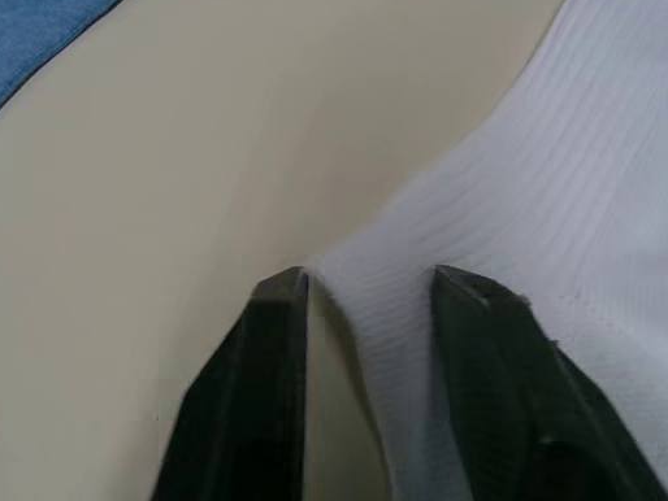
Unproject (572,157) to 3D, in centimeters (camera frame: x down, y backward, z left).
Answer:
(-2.0, -10.9, -5.0)

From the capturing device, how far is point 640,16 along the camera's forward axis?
125 millimetres

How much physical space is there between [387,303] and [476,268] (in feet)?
0.060

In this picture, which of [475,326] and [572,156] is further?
[572,156]

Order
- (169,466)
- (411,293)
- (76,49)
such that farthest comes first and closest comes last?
(76,49) > (411,293) > (169,466)

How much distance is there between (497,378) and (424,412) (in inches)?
1.05

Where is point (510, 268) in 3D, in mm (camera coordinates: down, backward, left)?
(3, -99, -33)

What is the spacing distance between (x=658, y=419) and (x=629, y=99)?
6.9cm

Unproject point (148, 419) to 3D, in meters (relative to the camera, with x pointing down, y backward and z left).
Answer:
(0.035, -0.106, 0.038)

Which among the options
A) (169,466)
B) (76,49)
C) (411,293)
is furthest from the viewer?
(76,49)

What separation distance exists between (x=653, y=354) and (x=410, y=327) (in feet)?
0.140

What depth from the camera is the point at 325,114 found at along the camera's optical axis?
0.130 metres

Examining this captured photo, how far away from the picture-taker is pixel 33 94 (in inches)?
6.29

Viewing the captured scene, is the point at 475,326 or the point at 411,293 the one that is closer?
the point at 475,326

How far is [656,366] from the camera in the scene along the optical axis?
0.090 meters

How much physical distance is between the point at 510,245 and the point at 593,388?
0.041 meters

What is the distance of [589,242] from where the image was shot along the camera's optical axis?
10.0 cm

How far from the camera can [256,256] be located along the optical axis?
114mm

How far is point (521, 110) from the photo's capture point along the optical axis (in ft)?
0.383

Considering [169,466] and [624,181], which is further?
[624,181]

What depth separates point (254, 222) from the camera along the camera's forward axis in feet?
0.391

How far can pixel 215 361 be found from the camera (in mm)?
71

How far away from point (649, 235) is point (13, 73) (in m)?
0.185
